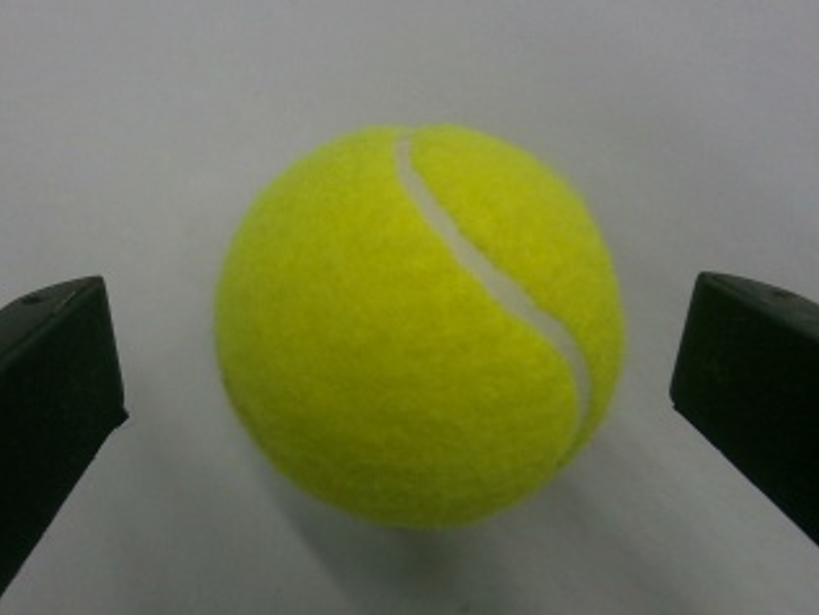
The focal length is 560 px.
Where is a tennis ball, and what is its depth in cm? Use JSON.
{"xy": [419, 319], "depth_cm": 6.8}
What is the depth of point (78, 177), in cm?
14.4
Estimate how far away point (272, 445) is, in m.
0.08
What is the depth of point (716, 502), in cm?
12.0
